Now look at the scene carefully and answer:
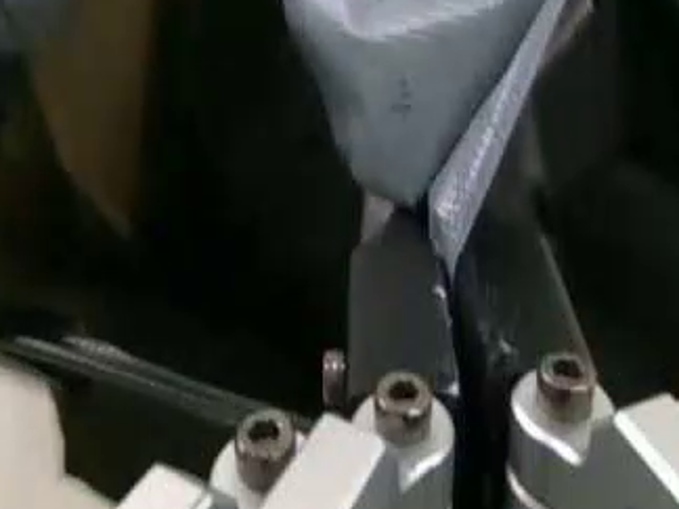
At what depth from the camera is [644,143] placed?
0.962ft

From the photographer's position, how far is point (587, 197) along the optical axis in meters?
0.308

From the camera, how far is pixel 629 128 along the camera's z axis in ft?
0.964

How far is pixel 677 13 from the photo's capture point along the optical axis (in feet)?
0.891
